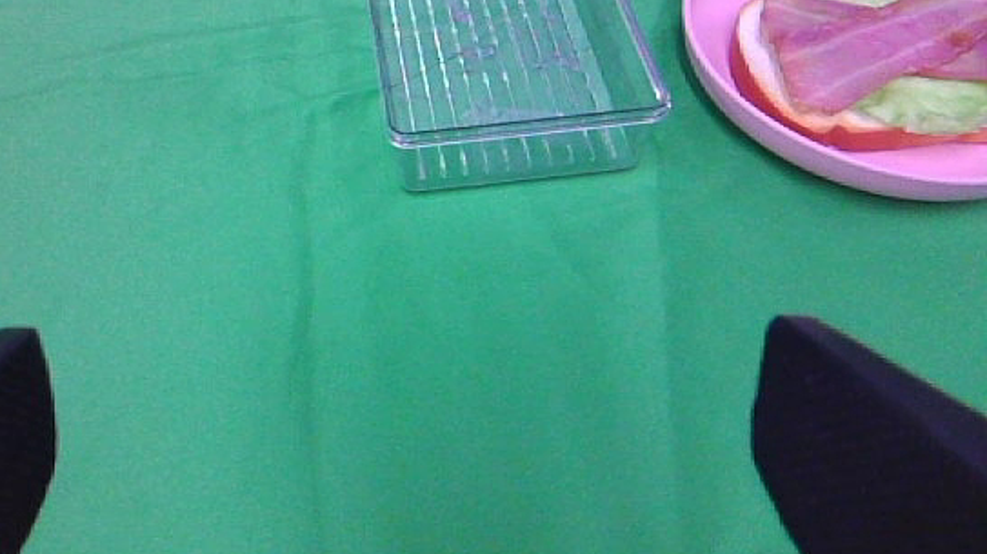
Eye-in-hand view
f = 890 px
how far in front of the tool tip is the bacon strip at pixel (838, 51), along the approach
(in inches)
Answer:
Looks like 13.5 inches.
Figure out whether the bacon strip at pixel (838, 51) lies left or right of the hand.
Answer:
My answer: right.
